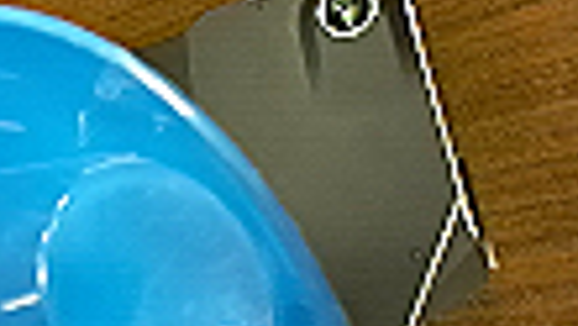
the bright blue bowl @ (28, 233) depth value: 0.18 m.
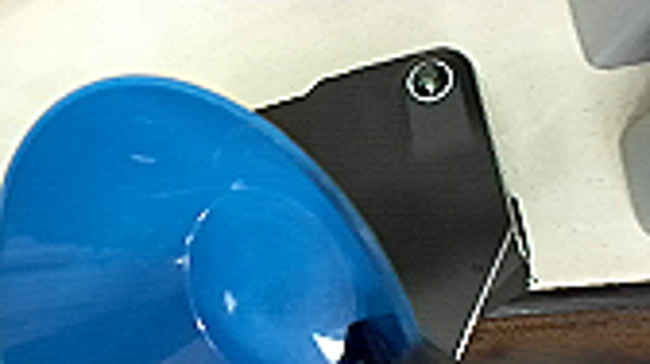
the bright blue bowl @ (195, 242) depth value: 0.18 m.
